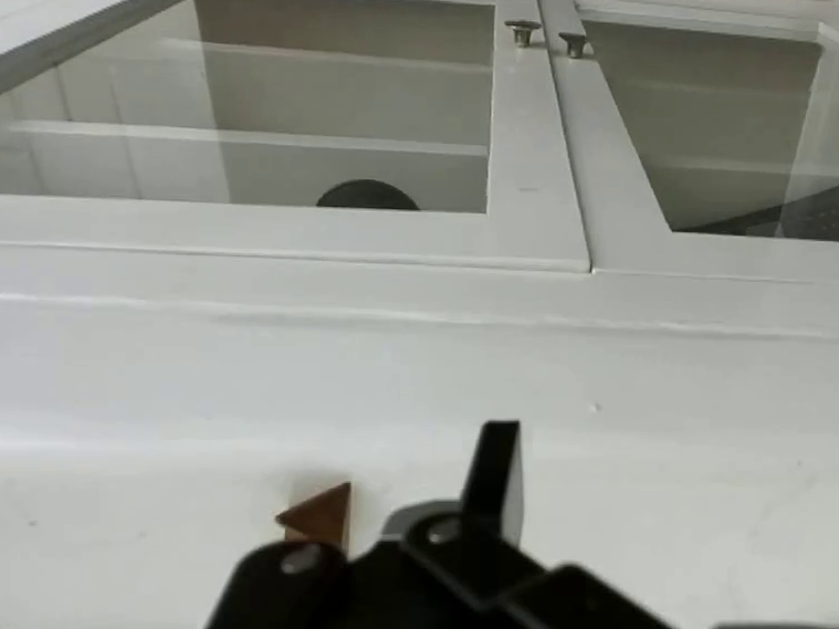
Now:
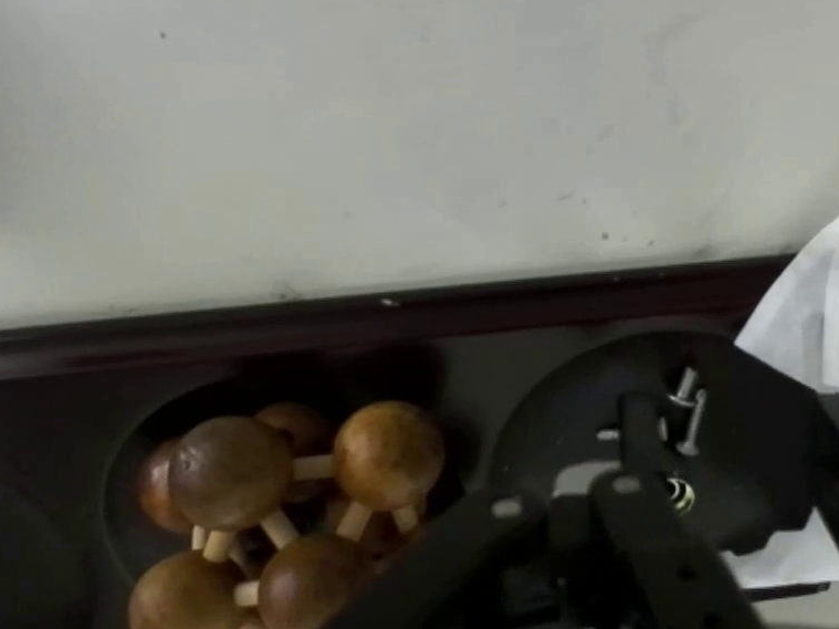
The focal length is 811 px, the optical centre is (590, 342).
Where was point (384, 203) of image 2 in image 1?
hidden
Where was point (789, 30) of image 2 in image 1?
[802, 570]
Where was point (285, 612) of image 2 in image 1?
out of view
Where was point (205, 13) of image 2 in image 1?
hidden
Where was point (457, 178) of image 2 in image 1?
hidden
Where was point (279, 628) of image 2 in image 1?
out of view
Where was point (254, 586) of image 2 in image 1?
out of view
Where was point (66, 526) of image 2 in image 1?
out of view
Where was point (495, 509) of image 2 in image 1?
on the gripper
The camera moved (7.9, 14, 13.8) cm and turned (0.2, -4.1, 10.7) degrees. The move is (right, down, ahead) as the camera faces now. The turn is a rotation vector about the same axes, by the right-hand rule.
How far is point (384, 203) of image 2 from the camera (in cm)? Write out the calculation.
Same point in image 1: hidden, so can't triangulate
Depth by eye ≈ 18.3 cm
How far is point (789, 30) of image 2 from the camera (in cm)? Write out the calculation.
Same point in image 1: (802, 570)
Lens distortion: small
Without the rotation = (802, 570) rotated by (-0.2, 4.1, -10.7) degrees = (905, 529)
Shift in y = 529 − 30 = 499 px
Pixels from centre = 529 − 342 = 187 px
Depth = (focal length × move down − pixels from centre × move ahead) ÷ shift = (811 × 14 − 187 × 13.8) ÷ 499 = (11354 − 2580.6) ÷ 499 = 8773.4 ÷ 499 = 17.6 cm
